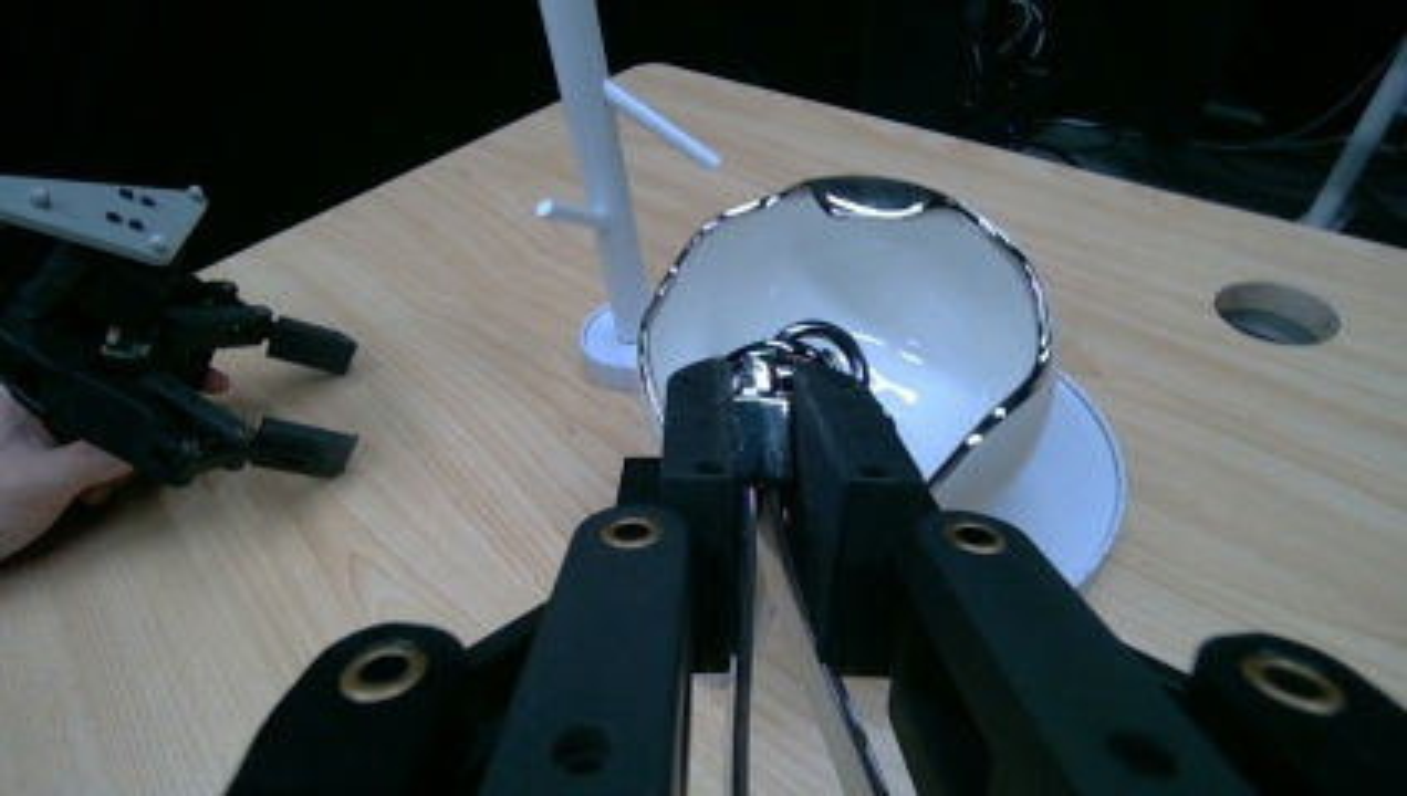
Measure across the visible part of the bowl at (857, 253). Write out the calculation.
True size ≈ 13.3 cm
Edges: (669, 272), (1055, 380)
Size in the image = √((1055 - 669)² + (380 - 272)²) = 401 px
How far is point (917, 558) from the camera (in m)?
0.07
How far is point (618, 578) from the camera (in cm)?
6.5
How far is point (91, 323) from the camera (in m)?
0.28
